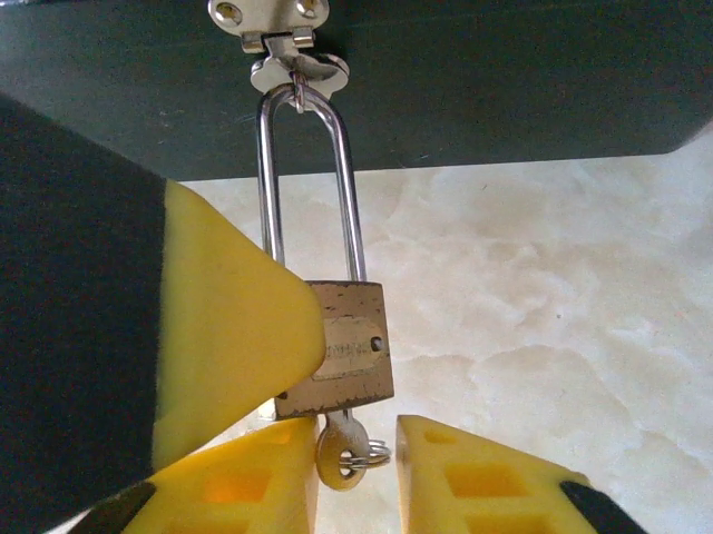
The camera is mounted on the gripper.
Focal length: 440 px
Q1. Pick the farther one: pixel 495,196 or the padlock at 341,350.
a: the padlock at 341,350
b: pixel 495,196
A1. b

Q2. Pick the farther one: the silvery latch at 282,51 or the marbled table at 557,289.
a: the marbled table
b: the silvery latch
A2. a

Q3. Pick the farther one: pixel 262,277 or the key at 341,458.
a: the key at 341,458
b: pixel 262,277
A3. a

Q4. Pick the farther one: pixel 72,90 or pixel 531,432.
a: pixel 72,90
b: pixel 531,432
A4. b

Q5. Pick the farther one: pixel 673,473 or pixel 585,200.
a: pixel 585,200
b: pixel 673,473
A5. a

